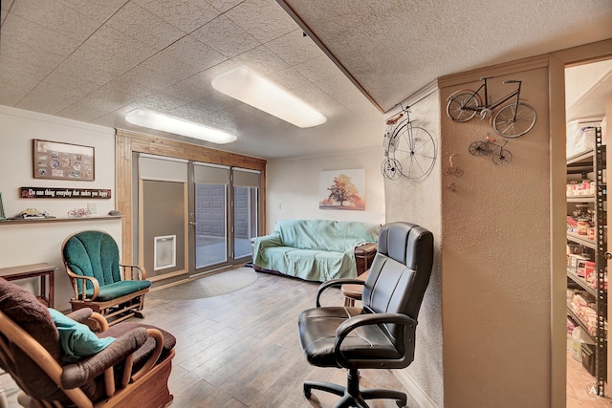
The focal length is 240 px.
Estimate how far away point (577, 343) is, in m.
1.932
